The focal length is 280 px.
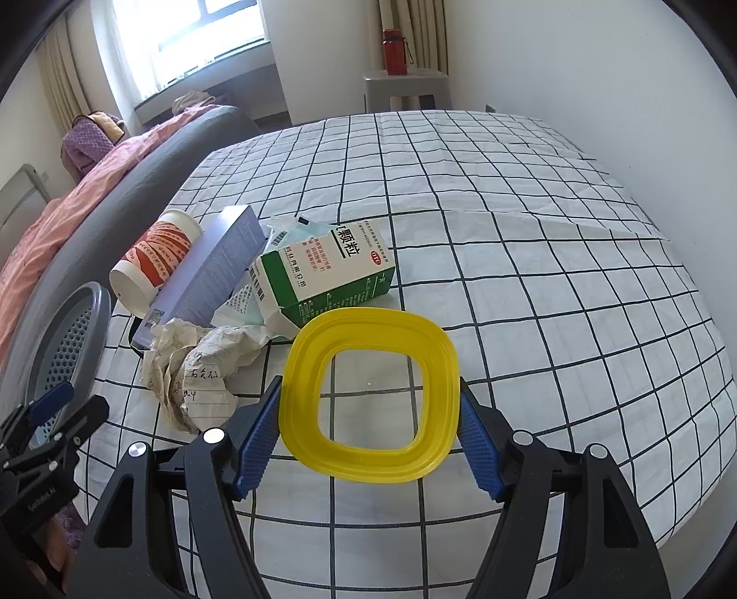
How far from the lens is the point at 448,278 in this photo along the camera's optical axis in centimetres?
20.1

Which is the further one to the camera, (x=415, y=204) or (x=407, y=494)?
(x=415, y=204)

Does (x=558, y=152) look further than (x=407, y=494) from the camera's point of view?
Yes

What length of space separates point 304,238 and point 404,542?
0.679ft

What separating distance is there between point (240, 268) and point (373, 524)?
216 mm

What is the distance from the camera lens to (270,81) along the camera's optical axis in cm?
157.9

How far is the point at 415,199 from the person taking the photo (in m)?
0.251

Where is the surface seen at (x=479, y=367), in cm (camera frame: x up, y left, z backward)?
(-3.5, -6.6, -15.9)

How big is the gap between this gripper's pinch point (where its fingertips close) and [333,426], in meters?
0.041

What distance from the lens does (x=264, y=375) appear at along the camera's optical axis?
0.568 feet

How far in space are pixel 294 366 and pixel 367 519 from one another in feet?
0.293

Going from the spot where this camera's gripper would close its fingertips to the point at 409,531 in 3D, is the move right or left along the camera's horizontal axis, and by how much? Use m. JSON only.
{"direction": "right", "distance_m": 0.020}

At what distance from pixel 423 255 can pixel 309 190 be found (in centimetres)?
16.3

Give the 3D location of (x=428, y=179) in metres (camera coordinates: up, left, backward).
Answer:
(0.140, -0.065, -0.279)

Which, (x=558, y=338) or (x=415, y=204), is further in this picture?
(x=415, y=204)

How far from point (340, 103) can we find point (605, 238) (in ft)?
6.222

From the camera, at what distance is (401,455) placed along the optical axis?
99 mm

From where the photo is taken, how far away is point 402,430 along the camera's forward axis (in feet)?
0.469

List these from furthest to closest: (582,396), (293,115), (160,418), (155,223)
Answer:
(293,115) → (155,223) → (160,418) → (582,396)

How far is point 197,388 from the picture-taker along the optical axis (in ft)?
0.424

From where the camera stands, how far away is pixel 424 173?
0.291 metres

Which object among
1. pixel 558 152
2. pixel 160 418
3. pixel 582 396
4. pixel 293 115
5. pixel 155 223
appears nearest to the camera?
pixel 582 396

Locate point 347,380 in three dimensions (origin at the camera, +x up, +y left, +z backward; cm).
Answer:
(-4.3, 1.3, -16.5)

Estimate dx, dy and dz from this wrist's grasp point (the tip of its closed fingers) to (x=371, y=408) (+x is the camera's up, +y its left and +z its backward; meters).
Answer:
(-0.019, -0.001, -0.024)

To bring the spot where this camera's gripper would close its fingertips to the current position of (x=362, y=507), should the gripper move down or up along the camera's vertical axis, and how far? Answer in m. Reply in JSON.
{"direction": "down", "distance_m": 0.066}

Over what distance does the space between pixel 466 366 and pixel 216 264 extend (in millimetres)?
194

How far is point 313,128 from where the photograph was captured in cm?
43.6
